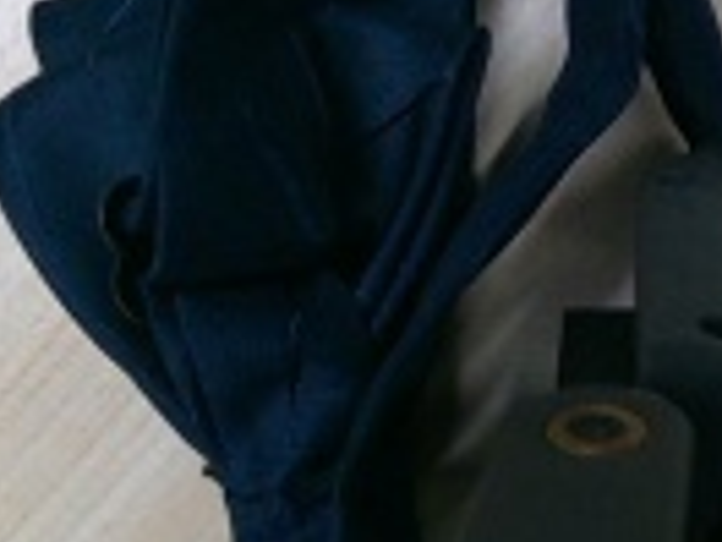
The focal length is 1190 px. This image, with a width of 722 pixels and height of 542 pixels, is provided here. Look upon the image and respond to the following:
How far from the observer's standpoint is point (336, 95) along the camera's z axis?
0.12 m

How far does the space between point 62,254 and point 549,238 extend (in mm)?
47

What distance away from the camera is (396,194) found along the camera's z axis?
10.8 centimetres

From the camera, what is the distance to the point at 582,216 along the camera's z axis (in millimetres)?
114

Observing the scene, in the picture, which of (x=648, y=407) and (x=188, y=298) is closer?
(x=648, y=407)

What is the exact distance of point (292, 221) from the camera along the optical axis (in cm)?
11.3

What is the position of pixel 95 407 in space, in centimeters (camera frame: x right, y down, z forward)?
(-2.9, 1.5, 14.6)

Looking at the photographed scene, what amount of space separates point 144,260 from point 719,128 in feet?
0.18

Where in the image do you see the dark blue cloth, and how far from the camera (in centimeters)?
(292,177), 11.3 centimeters

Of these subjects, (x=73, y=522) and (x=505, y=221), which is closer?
(x=505, y=221)

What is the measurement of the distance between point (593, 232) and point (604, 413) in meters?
0.04

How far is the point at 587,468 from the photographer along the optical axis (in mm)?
72

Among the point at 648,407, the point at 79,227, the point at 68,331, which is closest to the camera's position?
the point at 648,407

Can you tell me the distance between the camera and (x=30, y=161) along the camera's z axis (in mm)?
125

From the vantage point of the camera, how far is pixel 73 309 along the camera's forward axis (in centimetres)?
12.6

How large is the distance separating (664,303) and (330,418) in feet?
0.12

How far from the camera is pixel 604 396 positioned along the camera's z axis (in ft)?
0.26

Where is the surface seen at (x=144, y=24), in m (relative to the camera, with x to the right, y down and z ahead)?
(-0.019, -0.023, 0.117)
